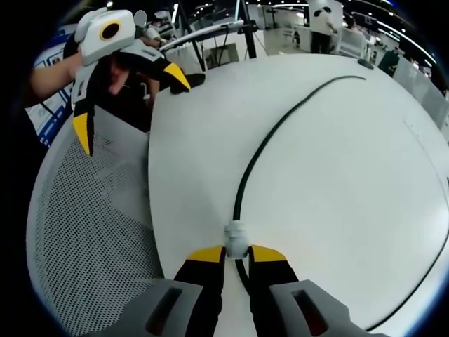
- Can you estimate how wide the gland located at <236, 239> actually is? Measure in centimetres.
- 2 cm wide.
